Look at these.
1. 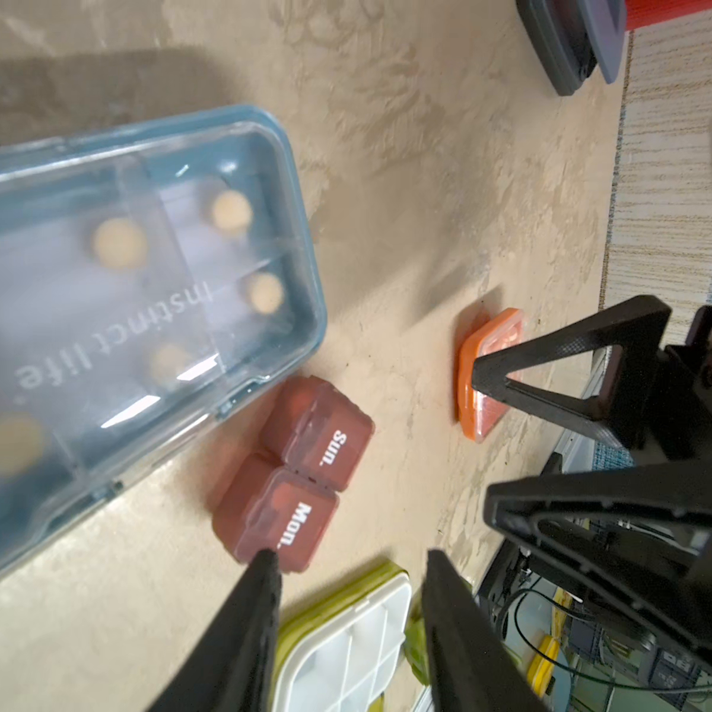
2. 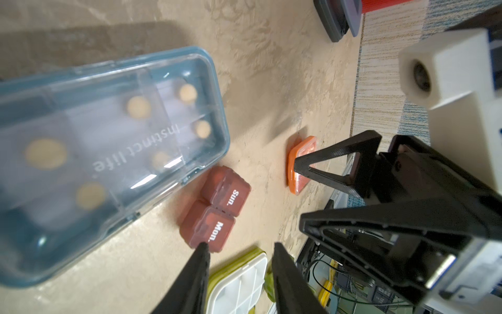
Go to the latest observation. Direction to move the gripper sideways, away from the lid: right.
